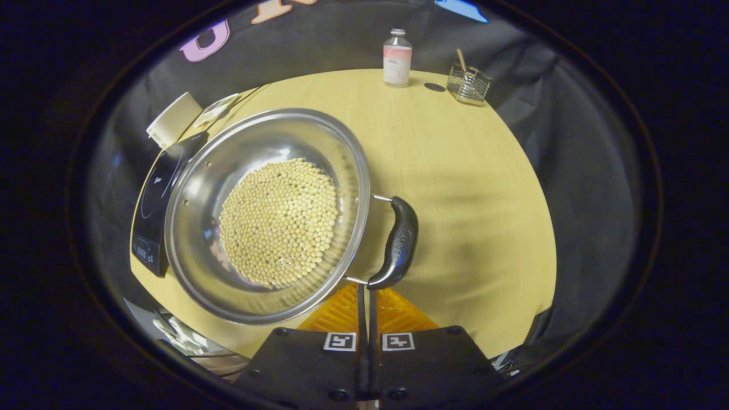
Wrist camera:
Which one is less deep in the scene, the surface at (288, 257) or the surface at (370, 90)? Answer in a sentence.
Depth-wise, of the surface at (288, 257) and the surface at (370, 90), the nearer is the surface at (288, 257).

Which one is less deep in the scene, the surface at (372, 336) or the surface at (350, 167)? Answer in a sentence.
Depth-wise, of the surface at (372, 336) and the surface at (350, 167), the nearer is the surface at (372, 336).

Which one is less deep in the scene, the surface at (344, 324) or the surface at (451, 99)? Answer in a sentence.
Depth-wise, of the surface at (344, 324) and the surface at (451, 99), the nearer is the surface at (344, 324).

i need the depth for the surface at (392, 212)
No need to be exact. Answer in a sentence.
Measured from the camera, the surface at (392, 212) is 0.21 meters away.

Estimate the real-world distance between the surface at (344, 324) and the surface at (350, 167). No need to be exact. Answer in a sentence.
From the surface at (344, 324) to the surface at (350, 167) it is 0.15 meters.

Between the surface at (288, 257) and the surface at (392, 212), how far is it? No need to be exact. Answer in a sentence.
Measured point to point, the surface at (392, 212) and the surface at (288, 257) are 0.13 meters apart.

